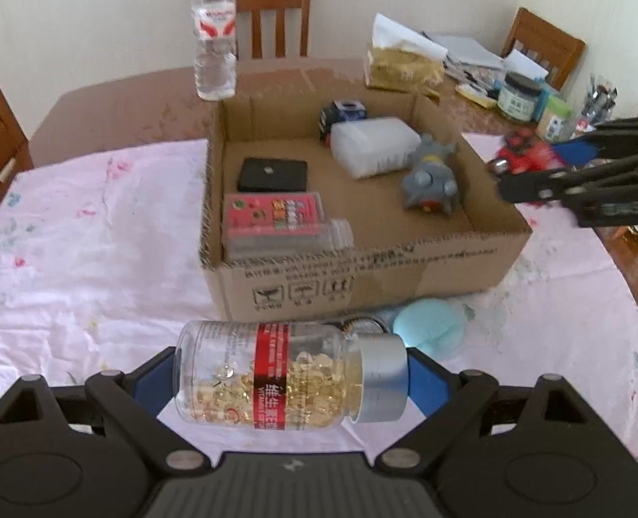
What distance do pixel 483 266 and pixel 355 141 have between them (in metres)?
0.173

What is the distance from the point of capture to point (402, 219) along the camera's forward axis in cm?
34.0

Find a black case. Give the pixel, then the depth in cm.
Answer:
(273, 174), 35.4 cm

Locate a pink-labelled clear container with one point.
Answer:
(278,225)

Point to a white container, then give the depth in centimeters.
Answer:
(371, 146), 35.1 centimeters

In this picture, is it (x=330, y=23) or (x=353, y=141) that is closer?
(x=353, y=141)

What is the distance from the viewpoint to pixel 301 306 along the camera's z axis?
0.260 m

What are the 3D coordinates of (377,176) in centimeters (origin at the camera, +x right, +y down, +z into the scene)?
(6.3, -8.8, 38.2)

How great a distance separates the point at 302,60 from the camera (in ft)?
2.060

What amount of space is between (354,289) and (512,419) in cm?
17.5

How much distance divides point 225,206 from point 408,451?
27.9 cm

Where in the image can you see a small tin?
(364,326)

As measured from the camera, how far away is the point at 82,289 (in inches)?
10.64

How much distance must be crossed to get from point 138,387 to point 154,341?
0.171 metres

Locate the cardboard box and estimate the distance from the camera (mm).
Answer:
(347,274), 241 mm

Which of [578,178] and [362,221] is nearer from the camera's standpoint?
[578,178]

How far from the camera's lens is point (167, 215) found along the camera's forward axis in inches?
13.24

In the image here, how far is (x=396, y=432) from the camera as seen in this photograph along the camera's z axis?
229 mm

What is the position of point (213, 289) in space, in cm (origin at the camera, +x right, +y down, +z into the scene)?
(-6.7, 2.0, 22.6)

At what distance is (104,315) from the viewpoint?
0.258 meters

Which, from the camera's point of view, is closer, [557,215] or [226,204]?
[226,204]

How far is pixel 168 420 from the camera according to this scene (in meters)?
0.217

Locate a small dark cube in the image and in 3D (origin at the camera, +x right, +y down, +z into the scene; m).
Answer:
[343, 113], at (0.028, -0.160, 0.379)
